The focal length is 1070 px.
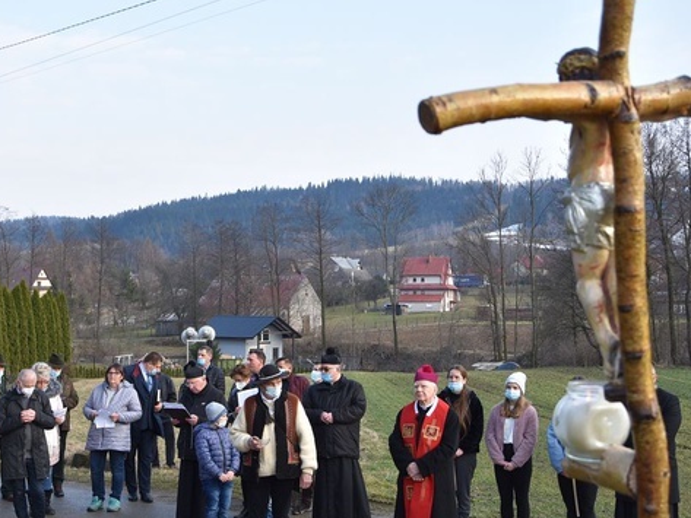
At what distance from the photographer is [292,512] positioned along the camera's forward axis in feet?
42.1

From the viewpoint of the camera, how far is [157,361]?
13795mm

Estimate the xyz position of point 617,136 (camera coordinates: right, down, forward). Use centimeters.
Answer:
(78, -35, 315)

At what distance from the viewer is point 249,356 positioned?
13081 mm

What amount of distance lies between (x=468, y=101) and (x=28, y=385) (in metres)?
9.08

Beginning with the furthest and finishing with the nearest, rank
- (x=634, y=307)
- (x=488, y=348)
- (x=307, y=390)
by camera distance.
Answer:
(x=488, y=348) > (x=307, y=390) > (x=634, y=307)

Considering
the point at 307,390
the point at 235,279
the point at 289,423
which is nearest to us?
the point at 289,423

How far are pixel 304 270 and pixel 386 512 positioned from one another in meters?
64.9

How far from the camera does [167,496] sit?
1397cm

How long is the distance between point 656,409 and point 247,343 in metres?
59.9

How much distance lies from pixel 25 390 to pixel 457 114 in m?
9.13

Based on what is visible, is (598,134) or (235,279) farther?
(235,279)

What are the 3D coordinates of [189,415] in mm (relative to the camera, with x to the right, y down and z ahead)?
(-1810, 1812, 12337)

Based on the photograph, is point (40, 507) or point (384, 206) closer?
point (40, 507)

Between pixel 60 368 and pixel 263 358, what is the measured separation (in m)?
3.54

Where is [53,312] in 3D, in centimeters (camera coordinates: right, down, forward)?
(-1150, 213, 4158)

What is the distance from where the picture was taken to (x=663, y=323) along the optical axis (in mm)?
56301

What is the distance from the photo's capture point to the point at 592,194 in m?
3.16

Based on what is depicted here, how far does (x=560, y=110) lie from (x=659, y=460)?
1.02 metres

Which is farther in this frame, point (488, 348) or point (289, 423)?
point (488, 348)

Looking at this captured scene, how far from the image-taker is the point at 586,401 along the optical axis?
3.11 m

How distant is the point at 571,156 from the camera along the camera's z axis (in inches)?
129

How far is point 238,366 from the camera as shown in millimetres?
12652
